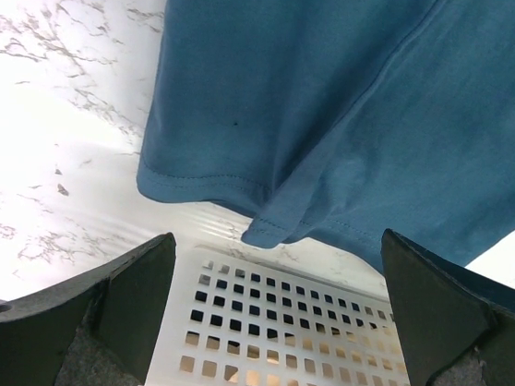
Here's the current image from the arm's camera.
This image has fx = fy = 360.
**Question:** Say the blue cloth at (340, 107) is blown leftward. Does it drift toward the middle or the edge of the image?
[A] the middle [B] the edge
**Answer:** A

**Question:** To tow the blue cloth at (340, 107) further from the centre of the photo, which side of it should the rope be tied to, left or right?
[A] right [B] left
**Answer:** A

